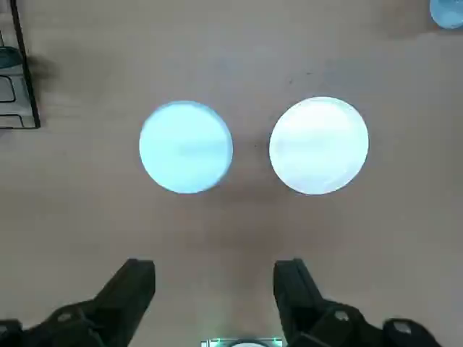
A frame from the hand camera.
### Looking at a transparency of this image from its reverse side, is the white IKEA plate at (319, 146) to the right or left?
left

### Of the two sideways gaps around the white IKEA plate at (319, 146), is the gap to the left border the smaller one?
no

